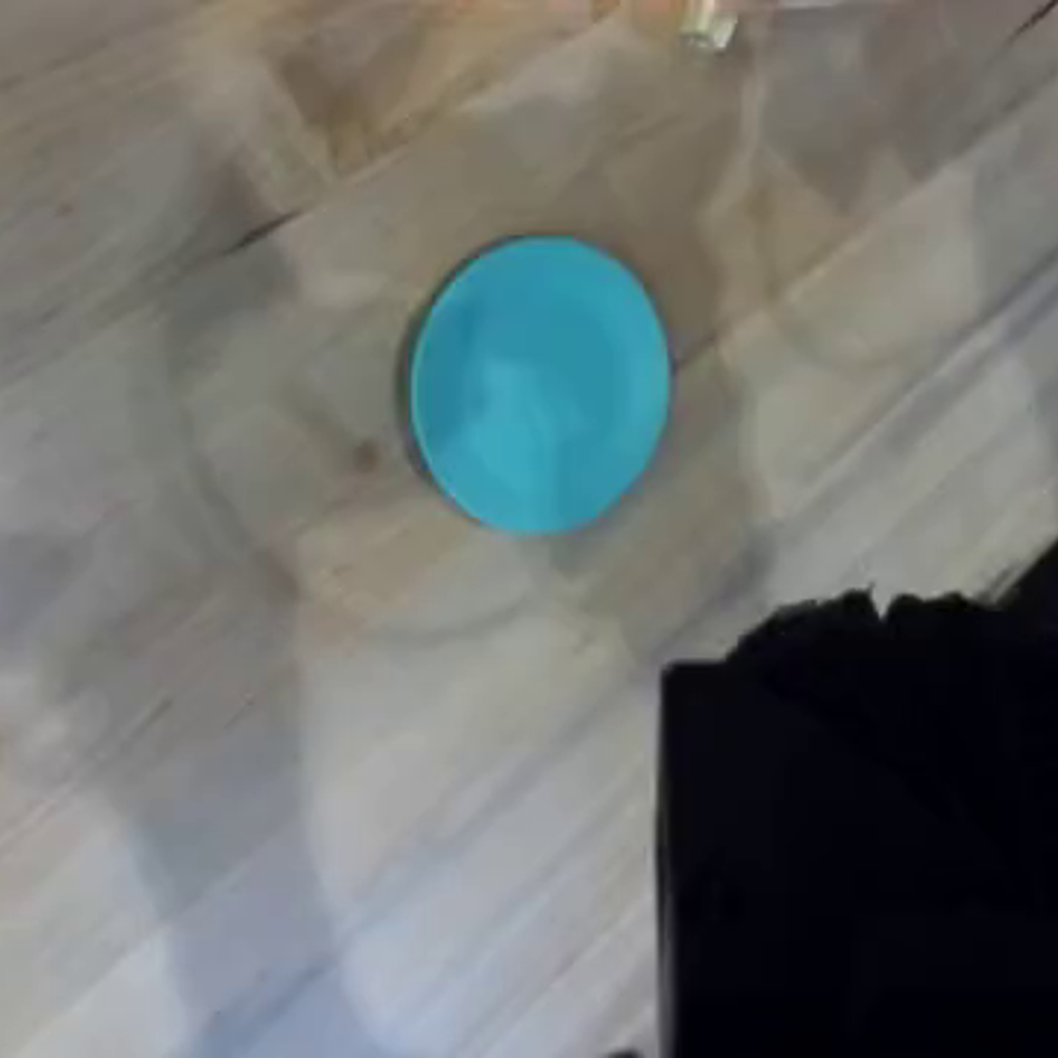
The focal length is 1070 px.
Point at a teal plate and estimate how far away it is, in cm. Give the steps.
Pixel: (542, 348)
Opposite edges: (539, 239), (539, 533)
Size in pixels = 533 - 239 = 294 px
Actual size ≈ 11.4 cm
Depth = focal length * actual size / size in pixels = 1070 * 11.4 / 294 = 41.5 cm
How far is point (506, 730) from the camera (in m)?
0.456
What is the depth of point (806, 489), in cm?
52.0
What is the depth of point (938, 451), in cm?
56.6
